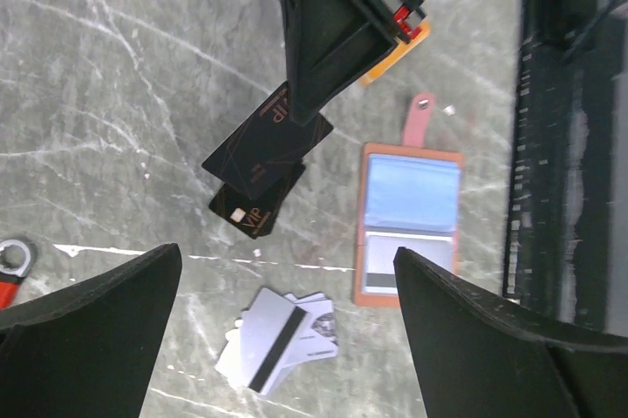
- Does aligning the hand with the salmon-tan folding card holder at column 409, row 187 involve moving right? Yes or no?
- yes
- Does aligning the hand with the black card at column 270, row 143 involve moving right? Yes or no?
- no
- how far in front of the tool tip is the salmon-tan folding card holder at column 409, row 187, along the approach
- ~6.8 inches
- How far must I push the gripper forward so the fingertips line up with the black card at column 270, row 143?
- ~4.9 inches
